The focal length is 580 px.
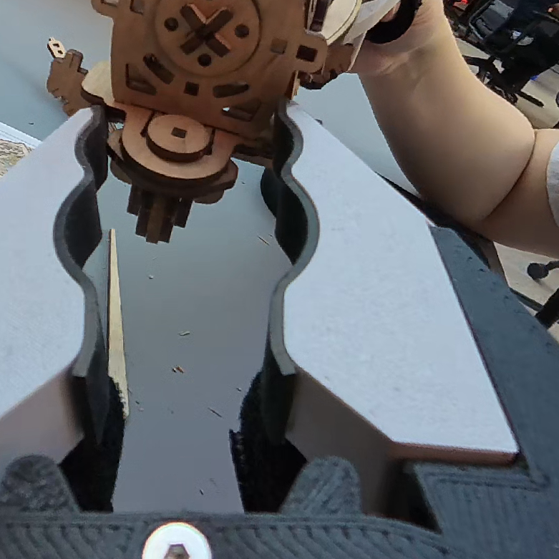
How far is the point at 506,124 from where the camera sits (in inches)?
17.57

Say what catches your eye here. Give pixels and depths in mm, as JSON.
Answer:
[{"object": "brown wooden gear model", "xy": [207, 37], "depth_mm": 120}]

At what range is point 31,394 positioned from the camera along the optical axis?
6.9 cm

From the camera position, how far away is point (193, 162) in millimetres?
131

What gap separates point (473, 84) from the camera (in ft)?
1.369

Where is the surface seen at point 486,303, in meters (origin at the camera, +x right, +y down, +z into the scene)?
(0.028, 0.002, 0.087)

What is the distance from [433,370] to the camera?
0.078 m

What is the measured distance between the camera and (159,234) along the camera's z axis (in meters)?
0.146

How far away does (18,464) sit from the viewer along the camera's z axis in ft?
0.205

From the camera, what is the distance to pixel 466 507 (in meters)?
0.067
